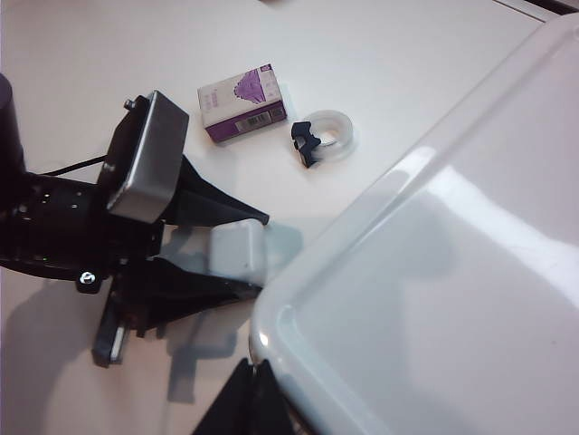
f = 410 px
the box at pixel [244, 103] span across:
7.2 cm.
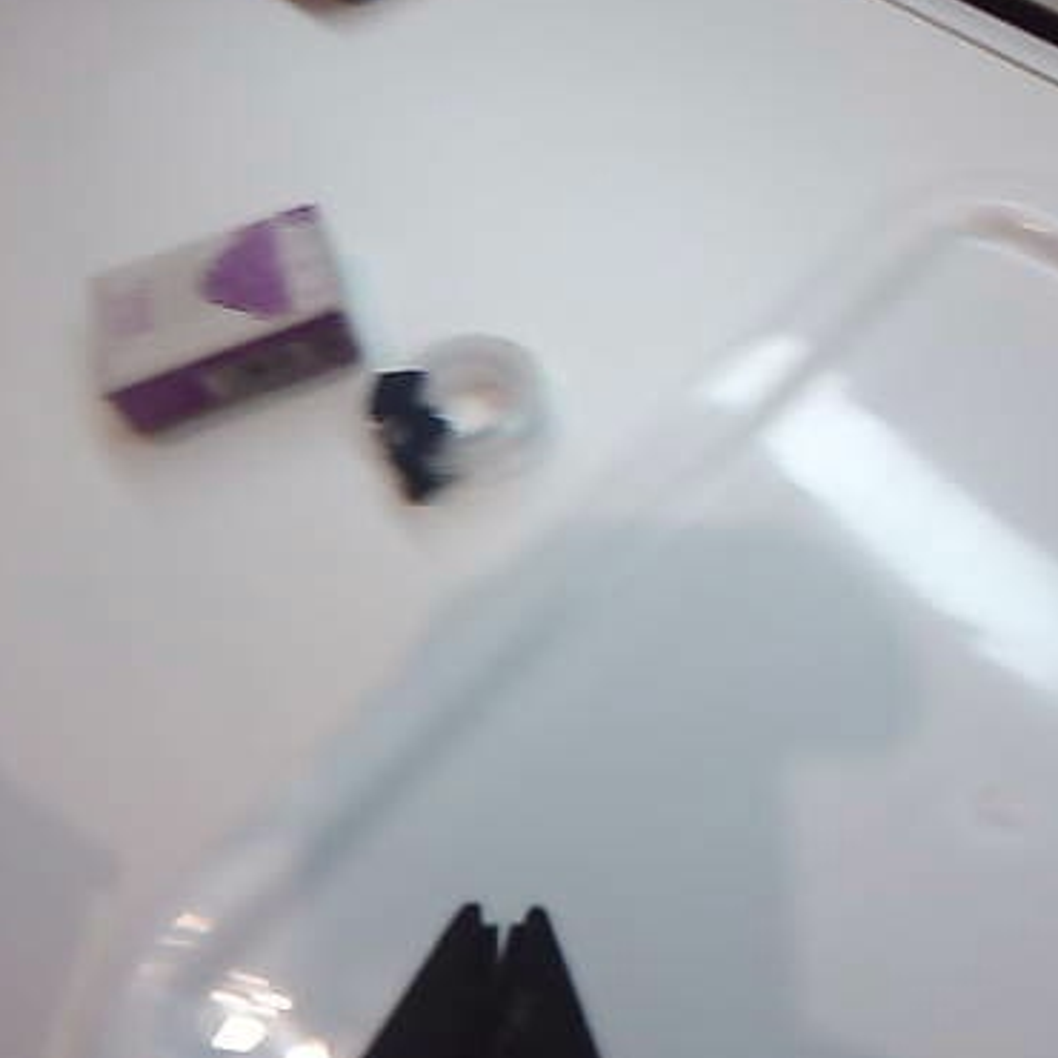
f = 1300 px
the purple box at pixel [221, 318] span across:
5.4 cm.
